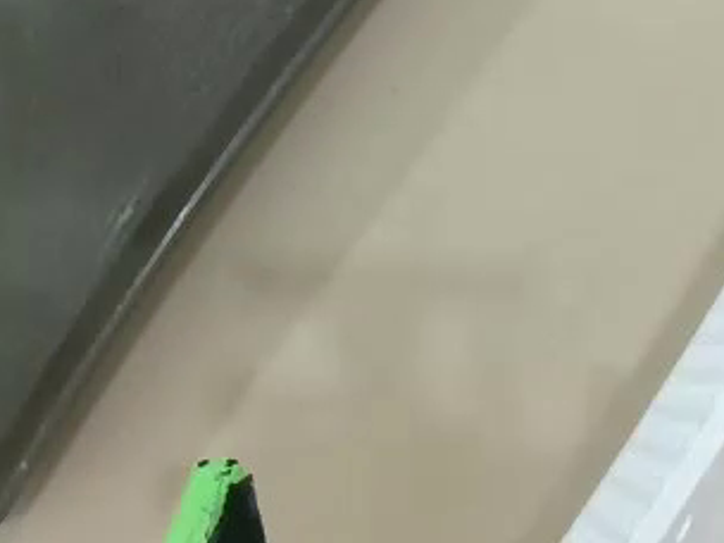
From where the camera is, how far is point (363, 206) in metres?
0.250

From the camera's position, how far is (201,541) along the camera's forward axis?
11.6 centimetres

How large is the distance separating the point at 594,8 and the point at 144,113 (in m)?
0.141

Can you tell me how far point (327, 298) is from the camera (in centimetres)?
24.8

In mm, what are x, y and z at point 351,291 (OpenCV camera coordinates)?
(-3, 6, 248)

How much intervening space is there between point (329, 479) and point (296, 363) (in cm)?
3.5

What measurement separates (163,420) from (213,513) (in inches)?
5.05

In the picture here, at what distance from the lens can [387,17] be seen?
255 millimetres

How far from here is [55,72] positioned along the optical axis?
0.821ft

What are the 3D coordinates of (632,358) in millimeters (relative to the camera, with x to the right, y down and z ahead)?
(79, 26, 246)

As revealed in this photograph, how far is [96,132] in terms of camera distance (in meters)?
0.249

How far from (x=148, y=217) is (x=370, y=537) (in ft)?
0.367

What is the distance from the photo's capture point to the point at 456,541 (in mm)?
242

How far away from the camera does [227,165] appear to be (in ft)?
0.817

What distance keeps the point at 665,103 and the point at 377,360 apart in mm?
118

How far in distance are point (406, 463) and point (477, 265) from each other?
0.199 ft

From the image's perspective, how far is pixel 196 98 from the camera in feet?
0.818

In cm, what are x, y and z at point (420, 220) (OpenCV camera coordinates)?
(1.7, -1.5, 24.9)
